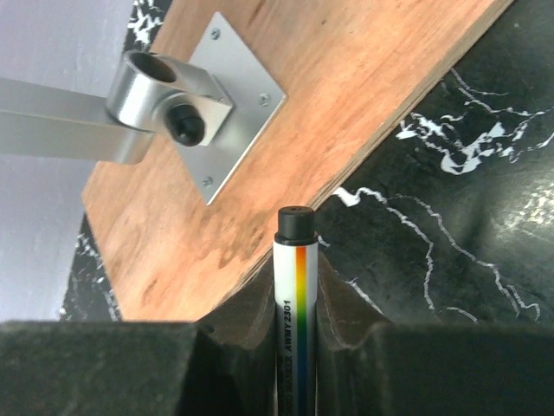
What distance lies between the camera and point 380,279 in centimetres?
19.9

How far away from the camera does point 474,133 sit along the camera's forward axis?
0.17 metres

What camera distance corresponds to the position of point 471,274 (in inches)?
6.59

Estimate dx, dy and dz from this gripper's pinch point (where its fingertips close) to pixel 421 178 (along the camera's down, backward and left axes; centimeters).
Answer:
(-3.4, -3.5, -7.1)

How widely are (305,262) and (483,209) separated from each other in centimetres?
11.0

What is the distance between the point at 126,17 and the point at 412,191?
1.169ft

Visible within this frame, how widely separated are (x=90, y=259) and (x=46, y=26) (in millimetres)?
246

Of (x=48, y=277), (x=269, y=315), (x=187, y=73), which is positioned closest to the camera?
(x=269, y=315)

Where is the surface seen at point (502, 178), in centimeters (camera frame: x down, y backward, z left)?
(-1.3, -15.9, -10.0)

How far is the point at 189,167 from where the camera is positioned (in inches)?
11.42

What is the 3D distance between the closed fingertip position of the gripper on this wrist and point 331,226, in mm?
79

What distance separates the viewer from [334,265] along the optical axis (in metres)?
0.22

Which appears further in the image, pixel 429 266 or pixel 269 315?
pixel 429 266

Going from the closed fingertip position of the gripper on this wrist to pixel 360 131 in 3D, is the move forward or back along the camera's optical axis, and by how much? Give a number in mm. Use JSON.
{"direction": "forward", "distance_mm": 45}

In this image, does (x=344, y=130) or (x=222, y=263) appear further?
(x=222, y=263)

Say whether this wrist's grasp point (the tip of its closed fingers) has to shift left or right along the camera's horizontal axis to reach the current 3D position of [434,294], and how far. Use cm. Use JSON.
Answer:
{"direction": "right", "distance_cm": 7.5}

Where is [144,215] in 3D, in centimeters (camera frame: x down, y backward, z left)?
(0.7, -34.0, 11.7)

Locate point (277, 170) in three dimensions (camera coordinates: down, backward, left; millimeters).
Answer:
(-23, -234, -1)

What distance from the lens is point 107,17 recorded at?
39.6 cm

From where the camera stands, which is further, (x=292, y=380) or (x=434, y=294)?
(x=434, y=294)

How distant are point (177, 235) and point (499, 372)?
29.2 centimetres

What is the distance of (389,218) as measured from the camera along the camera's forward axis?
19.6 cm

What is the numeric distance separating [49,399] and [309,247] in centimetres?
7.3

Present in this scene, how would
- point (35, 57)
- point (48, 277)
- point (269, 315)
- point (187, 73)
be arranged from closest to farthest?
point (269, 315)
point (187, 73)
point (35, 57)
point (48, 277)

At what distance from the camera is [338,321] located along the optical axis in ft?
0.26

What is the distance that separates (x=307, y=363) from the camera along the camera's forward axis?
0.10 m

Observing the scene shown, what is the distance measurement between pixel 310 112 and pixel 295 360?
0.496ft
